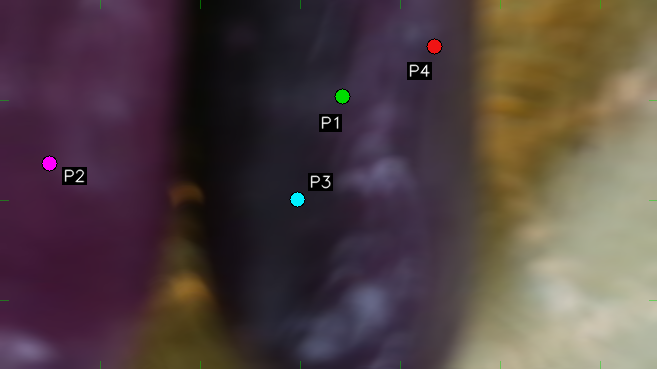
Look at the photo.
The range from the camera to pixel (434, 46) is 131 mm.
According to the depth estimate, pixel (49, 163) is 118 mm from the camera.
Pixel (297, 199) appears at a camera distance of 132 mm.
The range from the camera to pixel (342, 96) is 128 mm.
